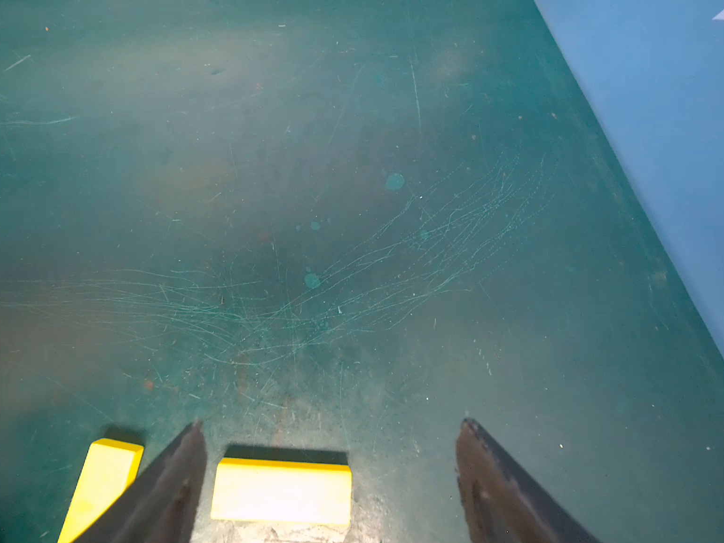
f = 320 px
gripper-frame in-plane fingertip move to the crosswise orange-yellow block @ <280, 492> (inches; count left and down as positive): 1.2, 5.2
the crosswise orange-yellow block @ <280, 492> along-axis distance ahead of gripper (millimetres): 66
